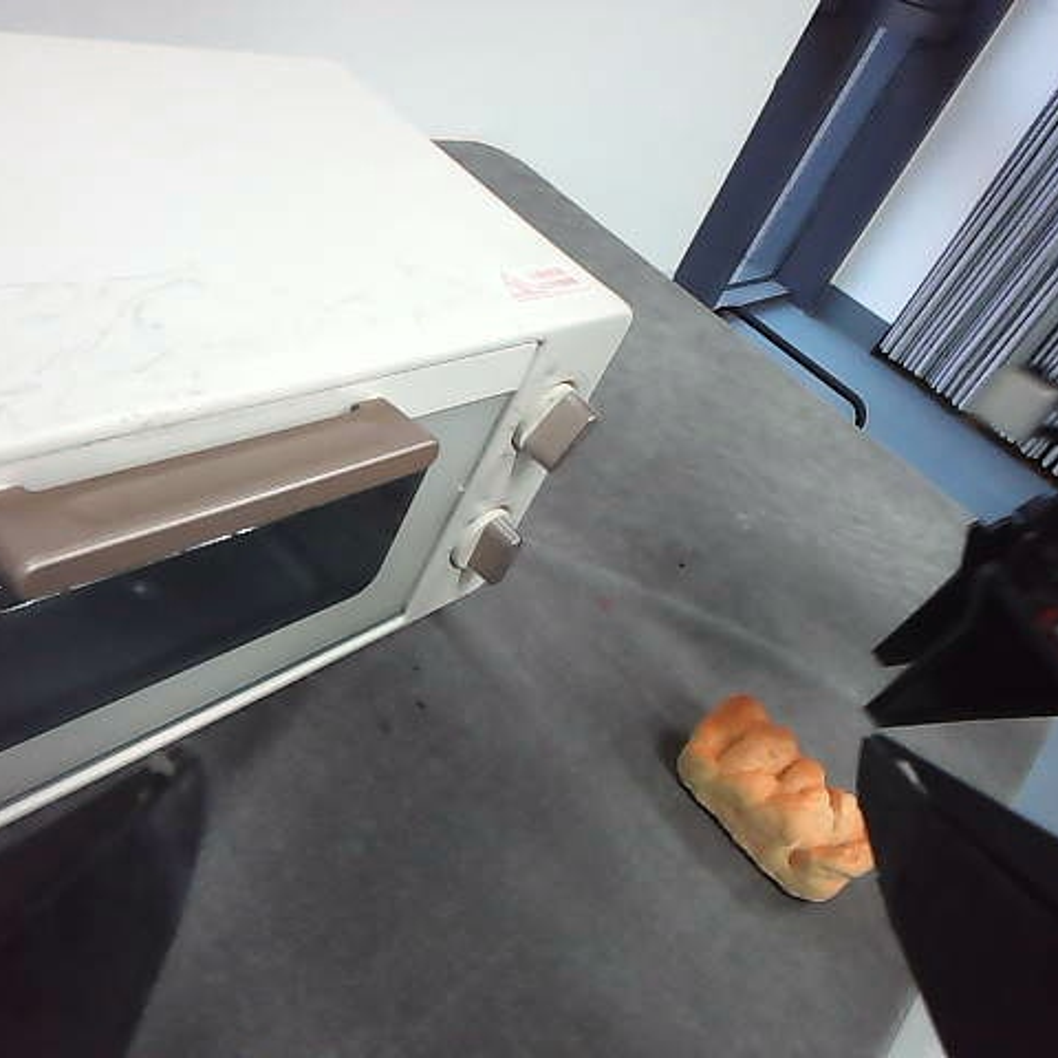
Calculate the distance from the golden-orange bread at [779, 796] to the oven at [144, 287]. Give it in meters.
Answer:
about 0.354 m
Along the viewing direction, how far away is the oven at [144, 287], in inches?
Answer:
about 11.1 in
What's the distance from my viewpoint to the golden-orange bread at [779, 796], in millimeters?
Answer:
about 475 mm
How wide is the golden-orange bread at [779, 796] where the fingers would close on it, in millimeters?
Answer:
about 56 mm
